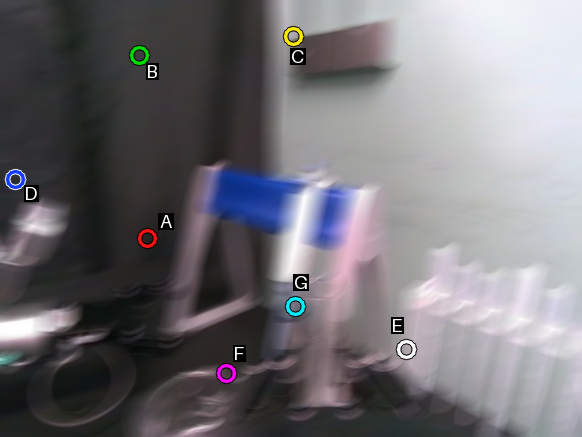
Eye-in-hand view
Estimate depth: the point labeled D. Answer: Approx. 0.672 m
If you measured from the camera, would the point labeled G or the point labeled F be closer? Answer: The point labeled F
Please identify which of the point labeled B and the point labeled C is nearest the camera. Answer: The point labeled B
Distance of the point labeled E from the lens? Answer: Approx. 0.362 m
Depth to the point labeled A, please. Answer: Approx. 0.899 m
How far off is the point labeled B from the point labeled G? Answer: Approx. 0.799 m
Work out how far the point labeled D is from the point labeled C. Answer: Approx. 0.716 m
